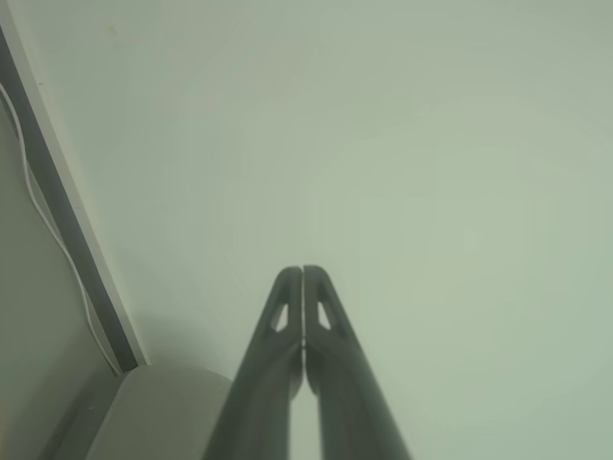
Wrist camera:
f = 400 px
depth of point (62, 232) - 74.3 centimetres.
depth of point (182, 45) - 59.2 centimetres.
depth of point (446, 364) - 85.7 centimetres.
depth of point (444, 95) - 59.8 centimetres.
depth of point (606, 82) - 56.8 centimetres.
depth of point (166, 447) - 61.2 centimetres.
